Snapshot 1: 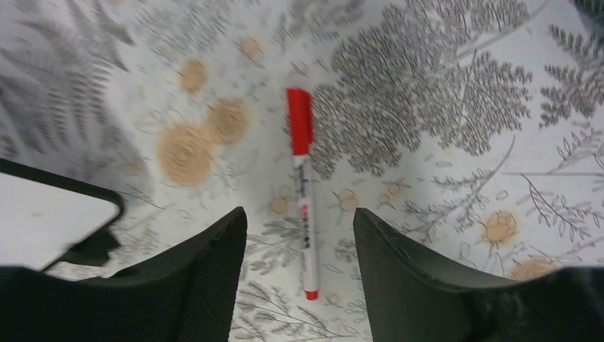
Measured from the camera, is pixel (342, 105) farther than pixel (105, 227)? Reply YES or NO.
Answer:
NO.
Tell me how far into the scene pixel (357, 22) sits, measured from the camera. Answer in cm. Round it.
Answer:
Approx. 19 centimetres.
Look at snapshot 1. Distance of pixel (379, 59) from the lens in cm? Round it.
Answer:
Approx. 19 centimetres.
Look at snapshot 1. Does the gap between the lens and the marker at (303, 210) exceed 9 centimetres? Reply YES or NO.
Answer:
YES.
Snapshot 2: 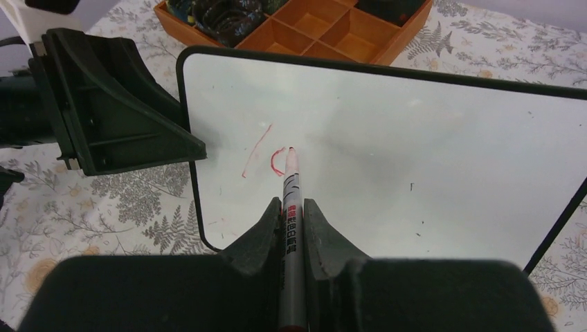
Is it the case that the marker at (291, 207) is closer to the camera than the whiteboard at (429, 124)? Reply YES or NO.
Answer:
YES.
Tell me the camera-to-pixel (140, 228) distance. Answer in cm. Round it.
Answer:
Approx. 36 centimetres.
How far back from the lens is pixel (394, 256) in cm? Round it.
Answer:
Approx. 26 centimetres.
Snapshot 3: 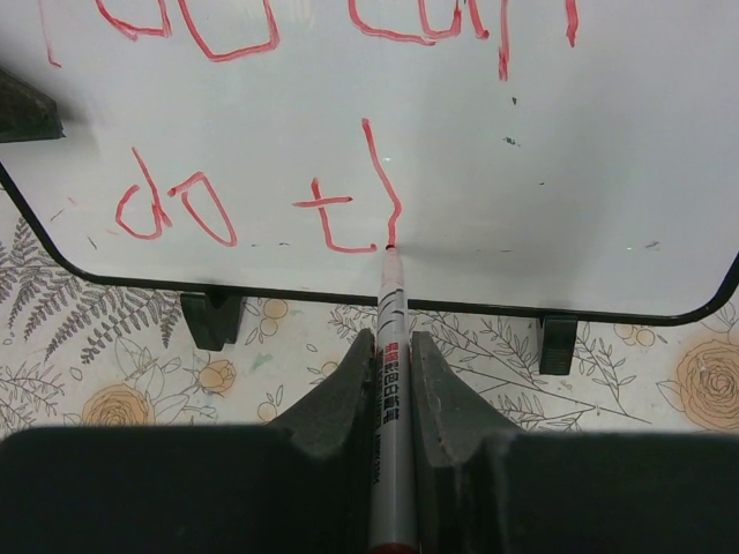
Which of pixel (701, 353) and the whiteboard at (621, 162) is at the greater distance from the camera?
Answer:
Pixel (701, 353).
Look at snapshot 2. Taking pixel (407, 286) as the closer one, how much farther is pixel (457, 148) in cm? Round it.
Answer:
Approx. 16 centimetres.
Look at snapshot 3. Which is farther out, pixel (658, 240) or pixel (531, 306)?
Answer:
Pixel (531, 306).
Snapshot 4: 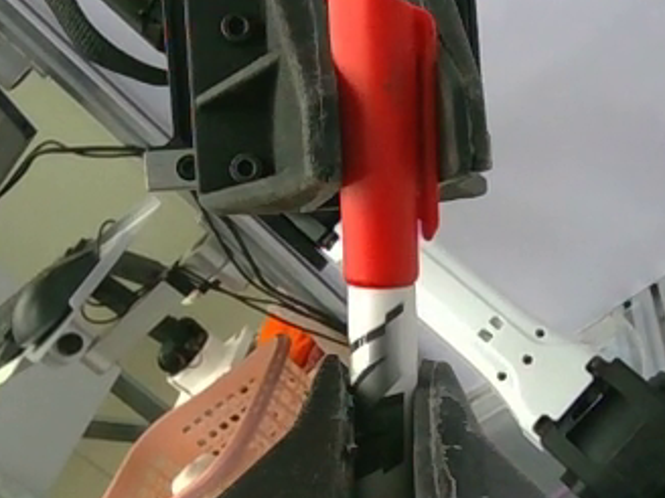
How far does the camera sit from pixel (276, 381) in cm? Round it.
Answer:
Approx. 85 centimetres.
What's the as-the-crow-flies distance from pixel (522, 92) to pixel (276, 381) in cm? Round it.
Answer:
Approx. 35 centimetres.
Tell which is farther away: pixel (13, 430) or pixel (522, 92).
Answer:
Pixel (13, 430).
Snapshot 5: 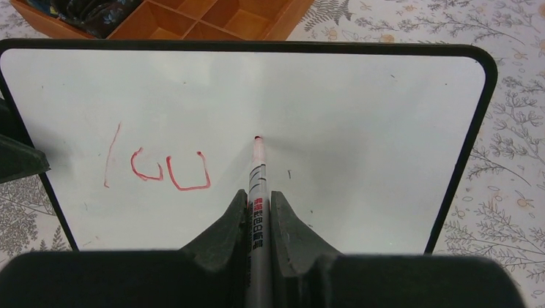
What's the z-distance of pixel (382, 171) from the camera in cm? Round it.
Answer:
Approx. 21 centimetres.
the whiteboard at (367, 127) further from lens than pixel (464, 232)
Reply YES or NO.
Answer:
NO.
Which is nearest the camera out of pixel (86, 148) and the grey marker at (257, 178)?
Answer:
The grey marker at (257, 178).
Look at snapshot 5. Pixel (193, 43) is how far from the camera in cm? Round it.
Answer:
Approx. 18 centimetres.
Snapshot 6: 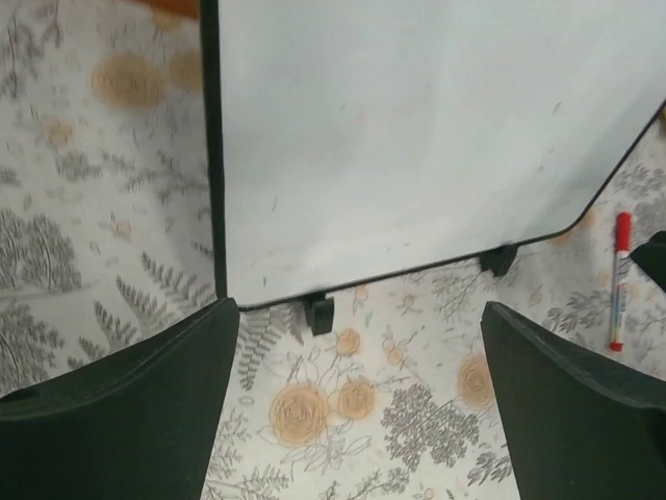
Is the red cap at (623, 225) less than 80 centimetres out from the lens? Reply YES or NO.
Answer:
YES.
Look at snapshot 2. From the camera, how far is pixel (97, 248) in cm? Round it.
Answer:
Approx. 35 centimetres.
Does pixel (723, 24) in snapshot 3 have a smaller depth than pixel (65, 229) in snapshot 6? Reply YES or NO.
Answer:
YES.
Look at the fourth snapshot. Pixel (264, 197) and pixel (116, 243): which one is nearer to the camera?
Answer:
Pixel (264, 197).
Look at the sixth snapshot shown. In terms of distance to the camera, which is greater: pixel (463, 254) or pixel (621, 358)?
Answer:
Pixel (621, 358).
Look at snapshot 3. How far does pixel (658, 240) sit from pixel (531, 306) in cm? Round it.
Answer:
Approx. 5 centimetres.
